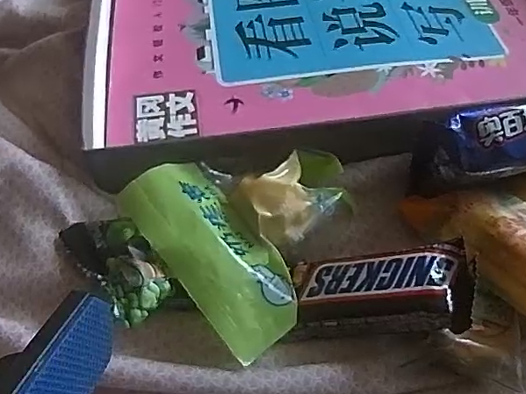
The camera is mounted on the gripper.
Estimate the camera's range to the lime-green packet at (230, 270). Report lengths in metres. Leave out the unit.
0.183

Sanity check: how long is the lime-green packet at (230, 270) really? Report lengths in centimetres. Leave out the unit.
7.8

